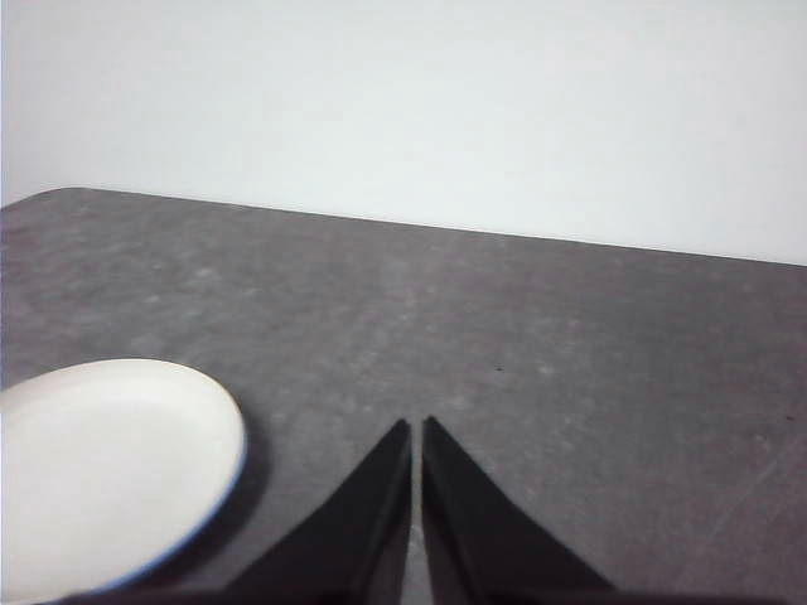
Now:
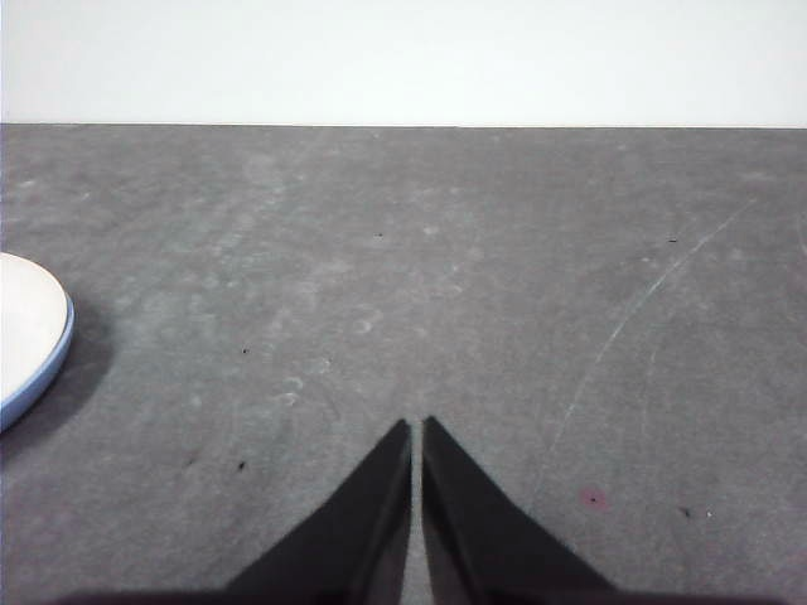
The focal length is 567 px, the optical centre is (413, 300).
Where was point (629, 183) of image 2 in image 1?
[752, 336]
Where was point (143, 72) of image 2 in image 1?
[304, 171]
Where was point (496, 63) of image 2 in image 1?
[625, 190]
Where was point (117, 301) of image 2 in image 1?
[274, 415]
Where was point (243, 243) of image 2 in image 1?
[378, 364]
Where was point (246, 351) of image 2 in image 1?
hidden
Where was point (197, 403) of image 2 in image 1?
hidden
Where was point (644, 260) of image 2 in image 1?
[757, 438]
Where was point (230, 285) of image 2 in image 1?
[365, 410]
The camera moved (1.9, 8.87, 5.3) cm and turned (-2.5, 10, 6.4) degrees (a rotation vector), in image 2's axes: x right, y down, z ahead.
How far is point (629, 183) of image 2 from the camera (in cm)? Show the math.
Match in image 1: (752, 336)
Lens distortion: small
With the camera's turn undone = (752, 336) rotated by (2.5, -10, -6.4) degrees = (630, 280)
Shift in y = 280 - 183 = 97 px
Pixels from centre = 280 - 300 = -20 px
Depth = (focal length · move down - pixels from centre · move ahead) / shift = (567 · 8.87 - (-20) · 5.3) / 97 = (5029.29 - (-106)) / 97 = 5135.29 / 97 = 52.9 cm
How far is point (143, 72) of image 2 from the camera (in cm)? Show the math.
Match in image 1: (304, 171)
Lens distortion: small
With the camera's turn undone = (304, 171) rotated by (2.5, -10, -6.4) degrees = (179, 157)
Shift in y = 157 - 72 = 85 px
Pixels from centre = 157 - 300 = -143 px
Depth = (focal length · move down - pixels from centre · move ahead) / shift = (567 · 8.87 - (-143) · 5.3) / 85 = (5029.29 - (-757.9)) / 85 = 5787.19 / 85 = 68.1 cm
